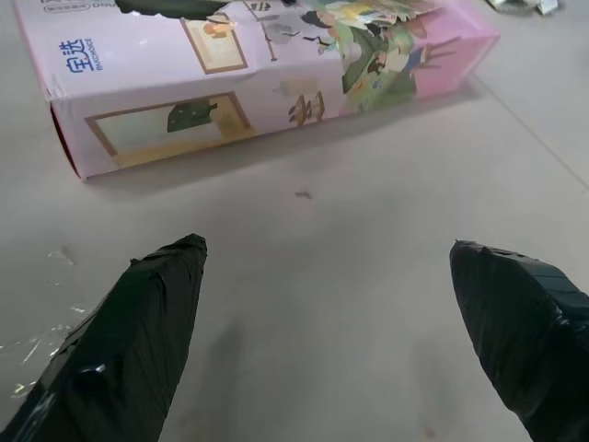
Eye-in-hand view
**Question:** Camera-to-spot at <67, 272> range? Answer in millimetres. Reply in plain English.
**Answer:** 136 mm, roughly.

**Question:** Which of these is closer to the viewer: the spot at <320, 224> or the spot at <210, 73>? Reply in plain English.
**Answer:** It's the spot at <210, 73>.

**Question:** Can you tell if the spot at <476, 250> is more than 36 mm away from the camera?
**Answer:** yes

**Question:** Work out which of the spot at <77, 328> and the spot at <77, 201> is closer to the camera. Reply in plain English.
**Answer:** It looks like the spot at <77, 328> is nearer.

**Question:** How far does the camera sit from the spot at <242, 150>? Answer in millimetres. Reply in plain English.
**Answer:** 193 mm from the camera.

